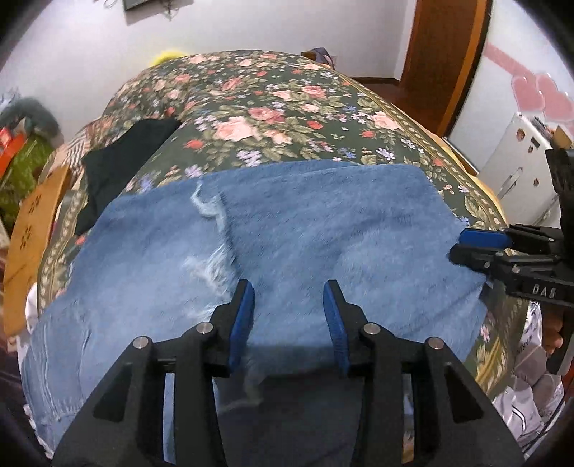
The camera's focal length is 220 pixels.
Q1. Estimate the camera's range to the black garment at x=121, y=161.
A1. 13.0 inches

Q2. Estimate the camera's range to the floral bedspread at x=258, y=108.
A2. 12.2 inches

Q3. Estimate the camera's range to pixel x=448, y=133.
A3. 42.5 inches

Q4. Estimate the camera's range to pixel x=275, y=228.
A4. 5.9 inches

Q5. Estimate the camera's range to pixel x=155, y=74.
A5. 17.6 inches

